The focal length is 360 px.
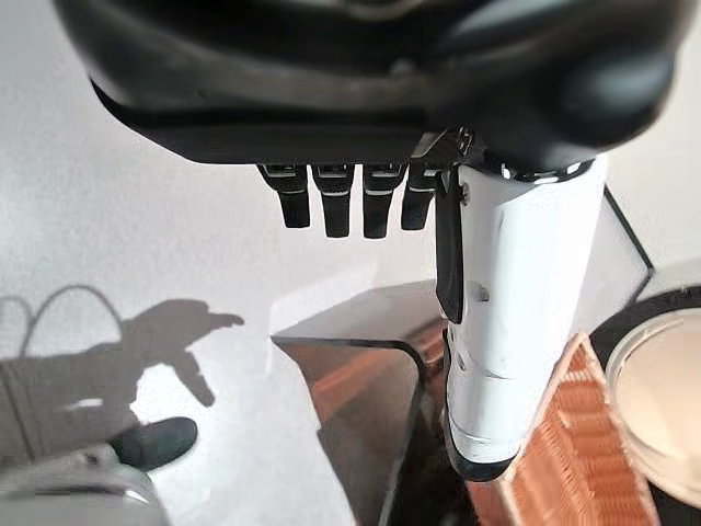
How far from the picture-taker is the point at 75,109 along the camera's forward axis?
0.557m

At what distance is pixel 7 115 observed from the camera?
1.726 ft

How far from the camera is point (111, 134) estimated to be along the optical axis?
57.1 centimetres
